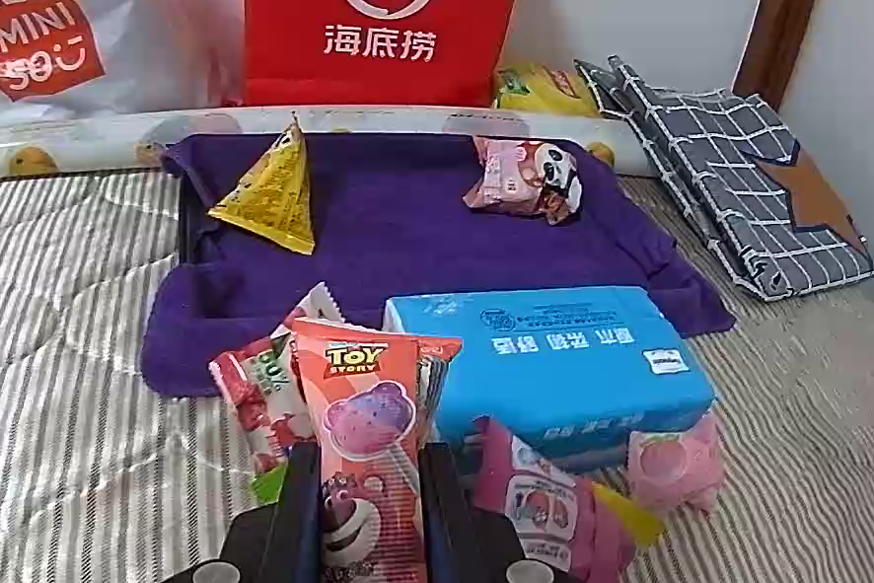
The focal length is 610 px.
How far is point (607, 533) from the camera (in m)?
0.194
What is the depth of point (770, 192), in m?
0.525
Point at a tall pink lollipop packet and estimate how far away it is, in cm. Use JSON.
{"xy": [375, 559], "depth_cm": 9.6}
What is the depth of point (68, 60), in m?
0.396
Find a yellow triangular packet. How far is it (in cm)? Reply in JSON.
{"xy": [271, 199], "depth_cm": 38.1}
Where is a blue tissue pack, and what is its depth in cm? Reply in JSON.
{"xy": [557, 372], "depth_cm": 26.0}
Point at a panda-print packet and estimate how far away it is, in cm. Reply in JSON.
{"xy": [528, 184], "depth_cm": 43.5}
